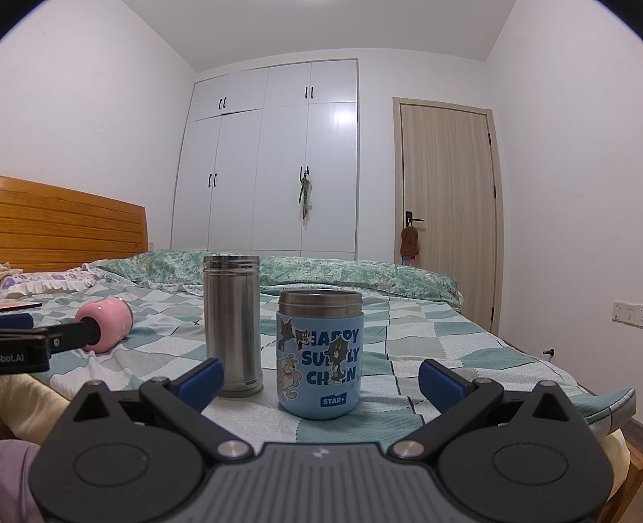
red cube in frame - No.
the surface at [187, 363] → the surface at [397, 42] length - 10.1 feet.
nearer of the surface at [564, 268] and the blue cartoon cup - The blue cartoon cup.
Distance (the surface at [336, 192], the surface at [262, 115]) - 3.4 feet.
